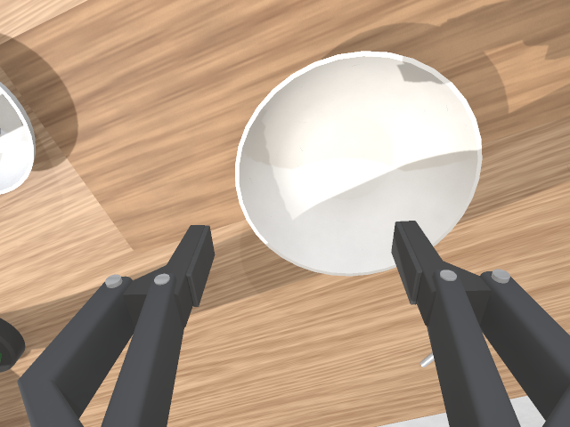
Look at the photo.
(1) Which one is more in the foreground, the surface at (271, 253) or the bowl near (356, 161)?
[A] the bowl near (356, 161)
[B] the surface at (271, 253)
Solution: A
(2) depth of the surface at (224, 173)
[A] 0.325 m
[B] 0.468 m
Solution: A
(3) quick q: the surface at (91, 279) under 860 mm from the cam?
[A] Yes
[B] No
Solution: A
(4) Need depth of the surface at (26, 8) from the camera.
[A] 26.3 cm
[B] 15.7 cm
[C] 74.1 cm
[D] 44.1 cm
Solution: A
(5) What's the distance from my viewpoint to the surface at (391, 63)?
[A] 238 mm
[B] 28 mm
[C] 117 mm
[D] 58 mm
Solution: A
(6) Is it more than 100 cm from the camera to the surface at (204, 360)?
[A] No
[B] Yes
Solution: A
